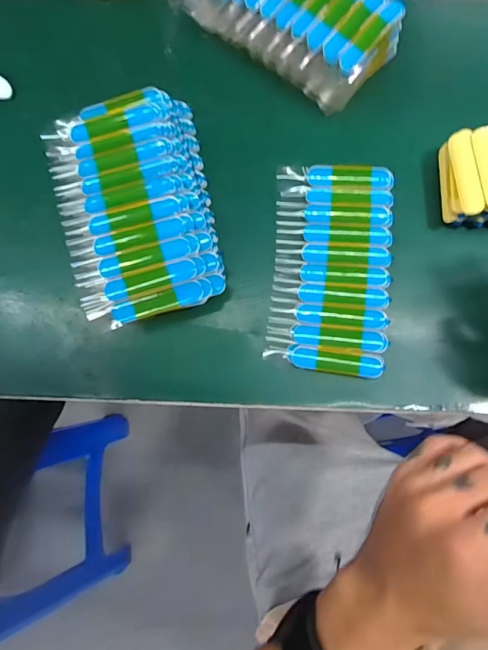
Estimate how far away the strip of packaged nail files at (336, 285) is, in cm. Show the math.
Edge pixels: (339, 165), (324, 373)
Real span ≈ 15.0 cm
Span in the image = sqrt((339 - 324)^2 + (373 - 165)^2) = 209 px
Focal length ≈ 410 px
Depth = focal length * real span / span in the image = 410 * 15.0 / 209 = 29.4 cm
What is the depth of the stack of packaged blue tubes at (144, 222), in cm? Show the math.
Edge pixels: (111, 98), (158, 315)
Real span ≈ 16.1 cm
Span in the image = sqrt((158 - 111)^2 + (315 - 98)^2) = 222 px
Depth = focal length * real span / span in the image = 410 * 16.1 / 222 = 29.7 cm
